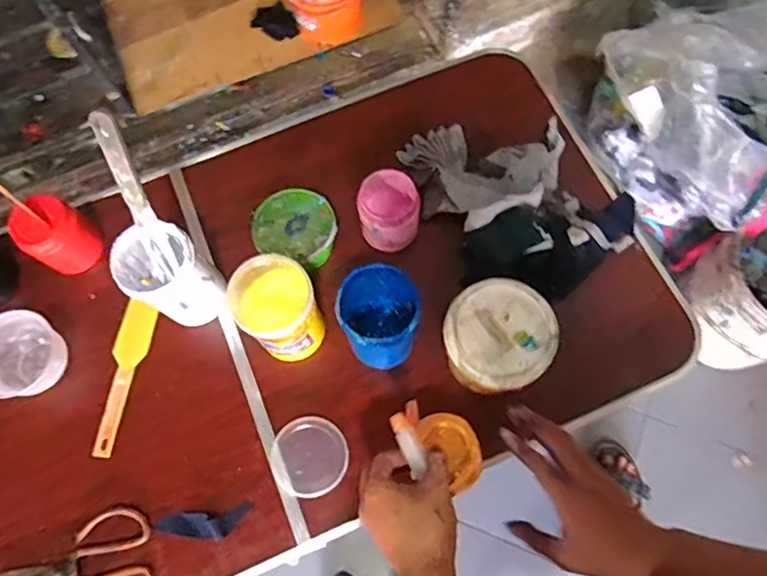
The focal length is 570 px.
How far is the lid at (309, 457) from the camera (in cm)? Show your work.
Edges: (309, 416), (309, 498)
Physical size ≈ 10.7 cm
Size in pixels = 498 - 416 = 82 px
Distance from the camera = focal length × physical size / size in pixels = 570 × 10.7 / 82 = 74.4 cm
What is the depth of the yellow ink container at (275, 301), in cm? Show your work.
Edges: (276, 254), (277, 360)
Physical size ≈ 13.3 cm
Size in pixels = √((277 - 276)² + (360 - 254)²) = 106 px
Distance from the camera = focal length × physical size / size in pixels = 570 × 13.3 / 106 = 71.5 cm
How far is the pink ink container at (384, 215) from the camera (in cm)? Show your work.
Edges: (388, 168), (388, 253)
Physical size ≈ 11.8 cm
Size in pixels = 253 - 168 = 85 px
Distance from the camera = focal length × physical size / size in pixels = 570 × 11.8 / 85 = 79.1 cm
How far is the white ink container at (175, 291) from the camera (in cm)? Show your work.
Edges: (118, 287), (212, 287)
Physical size ≈ 12.5 cm
Size in pixels = 212 - 118 = 94 px
Distance from the camera = focal length × physical size / size in pixels = 570 × 12.5 / 94 = 75.8 cm
